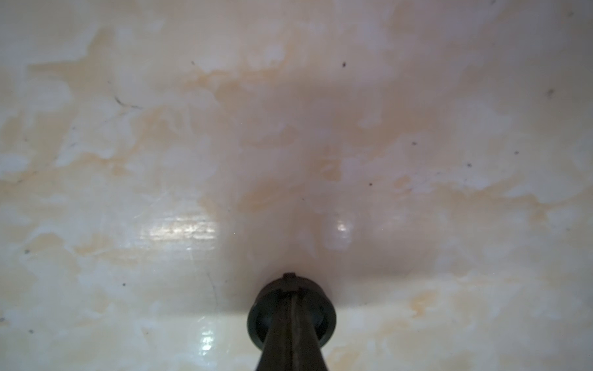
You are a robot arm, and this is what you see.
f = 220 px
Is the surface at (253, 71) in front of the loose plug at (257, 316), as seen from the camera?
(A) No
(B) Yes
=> B
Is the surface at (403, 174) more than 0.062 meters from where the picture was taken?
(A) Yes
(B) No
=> A
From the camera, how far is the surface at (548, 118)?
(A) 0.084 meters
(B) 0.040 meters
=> A
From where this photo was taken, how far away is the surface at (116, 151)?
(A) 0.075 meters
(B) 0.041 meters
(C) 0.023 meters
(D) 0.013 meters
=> A
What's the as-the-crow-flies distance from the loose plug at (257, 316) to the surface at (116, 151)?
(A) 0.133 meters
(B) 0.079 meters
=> B
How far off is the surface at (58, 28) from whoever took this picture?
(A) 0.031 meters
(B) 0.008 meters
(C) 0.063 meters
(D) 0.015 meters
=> C
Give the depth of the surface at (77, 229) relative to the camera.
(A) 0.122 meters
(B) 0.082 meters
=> B
